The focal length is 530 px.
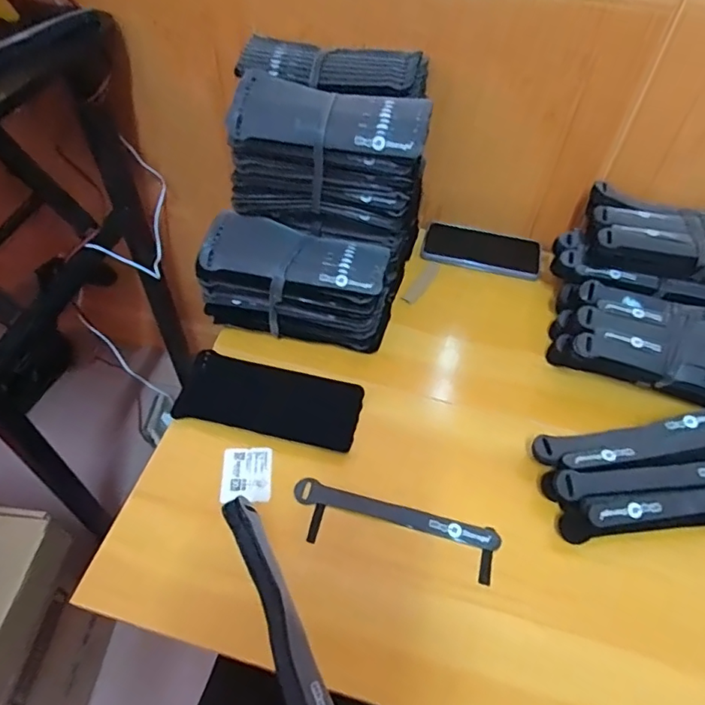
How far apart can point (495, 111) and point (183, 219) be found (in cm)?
57.5

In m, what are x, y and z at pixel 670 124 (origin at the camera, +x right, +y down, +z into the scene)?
(0.364, -0.262, 0.609)

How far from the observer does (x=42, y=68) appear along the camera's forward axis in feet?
1.846

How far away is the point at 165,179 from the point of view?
0.884 meters

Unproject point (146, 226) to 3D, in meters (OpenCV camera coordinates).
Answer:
(-0.336, -0.205, 0.848)

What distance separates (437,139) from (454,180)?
6.1cm

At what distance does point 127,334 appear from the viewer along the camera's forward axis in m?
1.198

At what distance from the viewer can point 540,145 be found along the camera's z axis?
664 mm

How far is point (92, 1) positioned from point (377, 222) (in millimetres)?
478

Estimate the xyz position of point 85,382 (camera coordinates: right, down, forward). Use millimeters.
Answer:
(-595, 65, 1157)

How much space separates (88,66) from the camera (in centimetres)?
62.6

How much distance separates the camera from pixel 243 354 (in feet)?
2.031

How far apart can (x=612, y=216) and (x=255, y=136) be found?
0.429 m

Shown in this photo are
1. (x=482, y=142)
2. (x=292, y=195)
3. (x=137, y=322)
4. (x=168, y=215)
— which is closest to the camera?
(x=292, y=195)

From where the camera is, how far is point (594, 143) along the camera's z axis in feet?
2.106

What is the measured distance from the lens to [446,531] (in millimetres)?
504

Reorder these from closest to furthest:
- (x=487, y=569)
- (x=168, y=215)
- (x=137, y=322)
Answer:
(x=487, y=569) < (x=168, y=215) < (x=137, y=322)

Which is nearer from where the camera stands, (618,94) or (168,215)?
(618,94)

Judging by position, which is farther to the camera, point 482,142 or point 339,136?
point 482,142

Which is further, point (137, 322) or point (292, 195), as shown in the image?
point (137, 322)

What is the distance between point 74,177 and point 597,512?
0.732 metres

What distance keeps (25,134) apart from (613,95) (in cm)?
66.3

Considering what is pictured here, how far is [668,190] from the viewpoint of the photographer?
0.665 m
